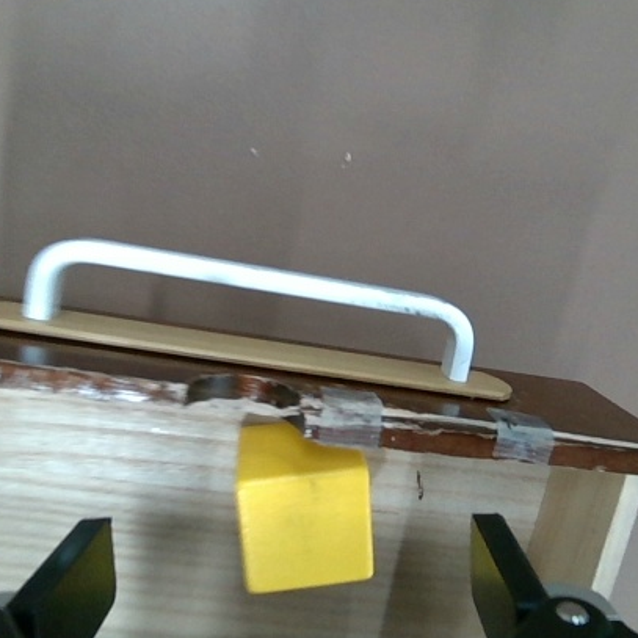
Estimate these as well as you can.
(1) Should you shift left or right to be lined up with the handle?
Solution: Left.
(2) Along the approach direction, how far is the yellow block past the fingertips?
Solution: 5.6cm.
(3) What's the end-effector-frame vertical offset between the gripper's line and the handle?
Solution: Up: 5.6cm.
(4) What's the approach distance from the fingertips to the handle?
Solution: 5.6cm.
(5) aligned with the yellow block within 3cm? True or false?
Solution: True.
